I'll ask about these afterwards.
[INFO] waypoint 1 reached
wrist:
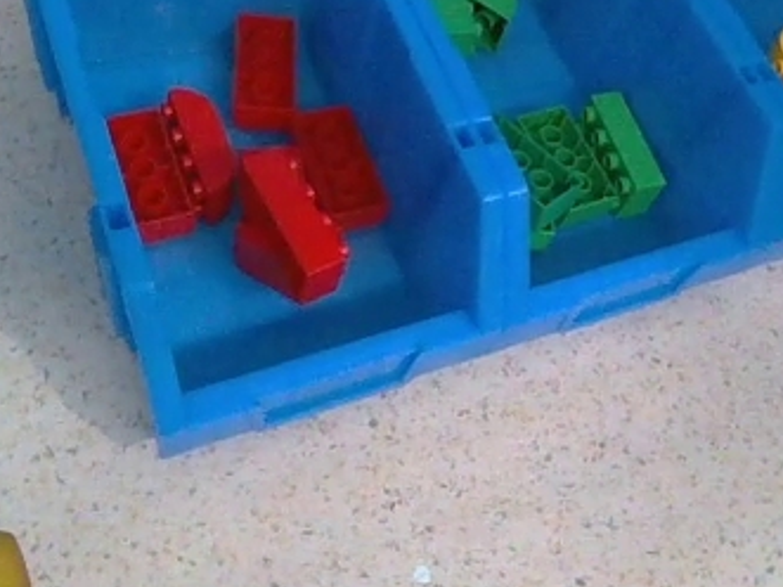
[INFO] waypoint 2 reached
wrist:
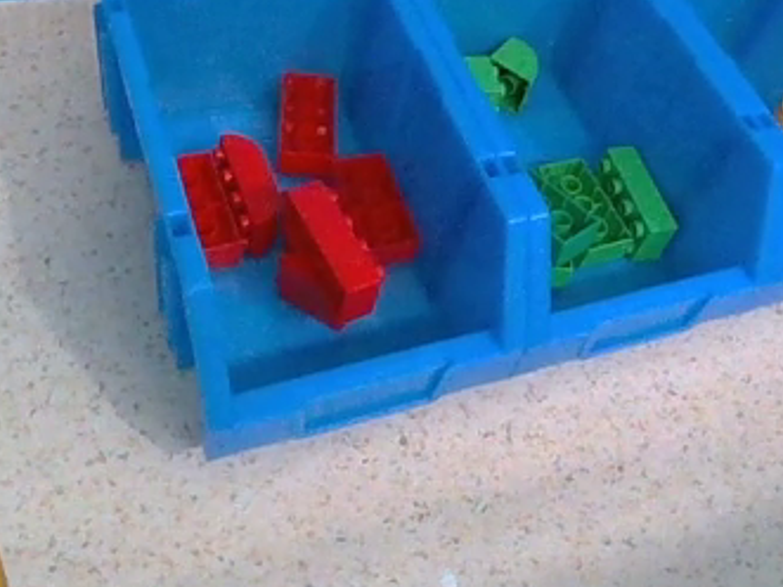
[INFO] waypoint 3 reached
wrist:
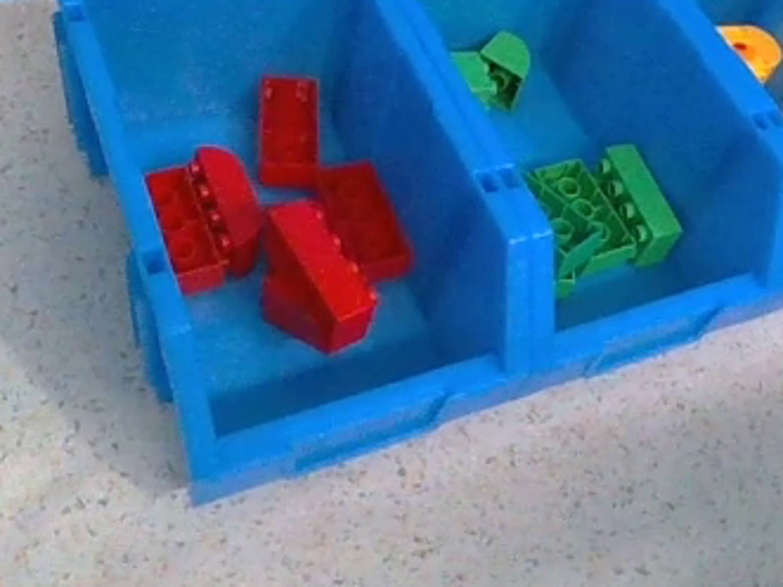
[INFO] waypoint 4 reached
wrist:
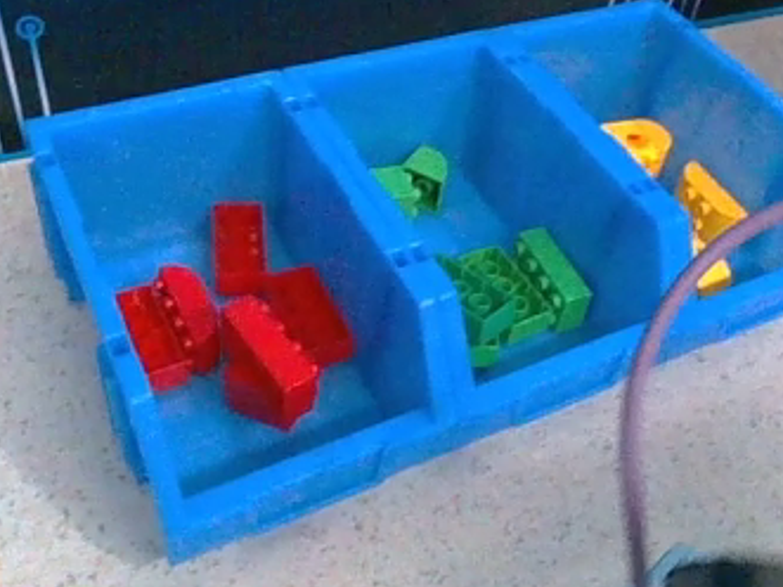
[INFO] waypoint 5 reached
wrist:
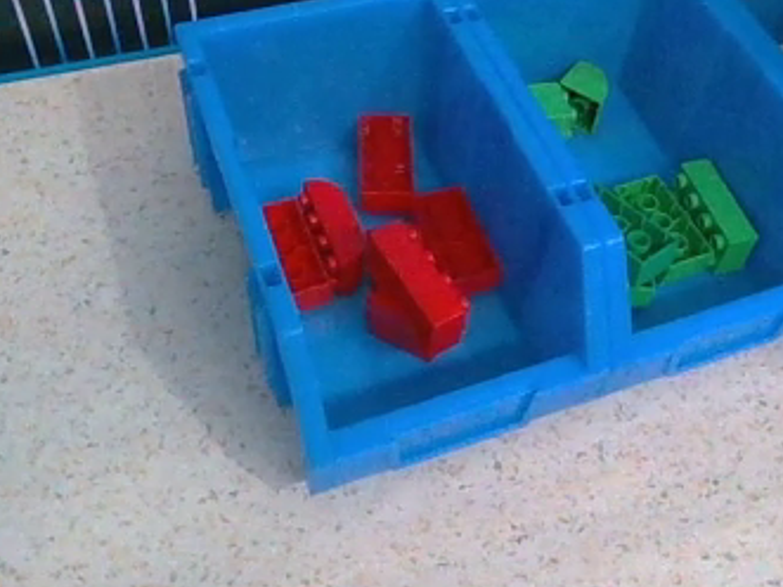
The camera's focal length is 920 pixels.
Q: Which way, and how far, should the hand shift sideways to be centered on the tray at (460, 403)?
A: 0.6 cm to the right.
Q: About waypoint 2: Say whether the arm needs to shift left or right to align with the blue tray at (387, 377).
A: Left.
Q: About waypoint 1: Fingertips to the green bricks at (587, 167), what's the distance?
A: Roughly 43.2 cm.
